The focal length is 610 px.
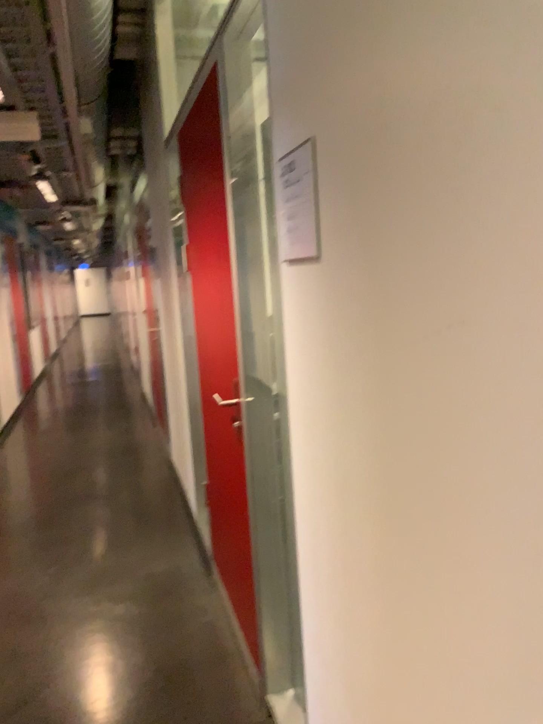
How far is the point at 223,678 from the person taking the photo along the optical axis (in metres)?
2.22

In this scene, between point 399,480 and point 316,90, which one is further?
point 316,90

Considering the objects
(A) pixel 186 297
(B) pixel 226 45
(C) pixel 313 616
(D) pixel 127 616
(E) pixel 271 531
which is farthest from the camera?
(A) pixel 186 297

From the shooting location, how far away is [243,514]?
211 cm

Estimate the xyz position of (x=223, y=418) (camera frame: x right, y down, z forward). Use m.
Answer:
(-0.18, 0.24, 2.26)

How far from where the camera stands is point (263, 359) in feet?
6.08

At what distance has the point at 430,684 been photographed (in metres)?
0.85

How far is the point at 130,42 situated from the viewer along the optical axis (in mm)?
3996

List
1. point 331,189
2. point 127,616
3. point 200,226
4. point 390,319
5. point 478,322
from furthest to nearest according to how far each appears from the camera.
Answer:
point 127,616, point 200,226, point 331,189, point 390,319, point 478,322

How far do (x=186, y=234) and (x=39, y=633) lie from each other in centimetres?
183

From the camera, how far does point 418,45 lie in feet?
2.36

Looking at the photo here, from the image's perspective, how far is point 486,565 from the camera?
69 cm

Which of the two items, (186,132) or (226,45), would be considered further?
(186,132)

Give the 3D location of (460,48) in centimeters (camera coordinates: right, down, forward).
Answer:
(20, -32, 64)

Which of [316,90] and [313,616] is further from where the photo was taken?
[313,616]

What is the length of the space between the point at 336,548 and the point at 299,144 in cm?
78

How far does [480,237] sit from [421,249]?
0.42 feet

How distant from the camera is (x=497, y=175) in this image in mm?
600

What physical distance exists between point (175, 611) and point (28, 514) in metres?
1.69

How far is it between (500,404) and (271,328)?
1.23 meters

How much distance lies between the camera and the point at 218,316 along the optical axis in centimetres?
221

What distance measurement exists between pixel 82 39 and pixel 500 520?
2674 mm

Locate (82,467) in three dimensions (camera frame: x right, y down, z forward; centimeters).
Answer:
(-150, 90, 483)
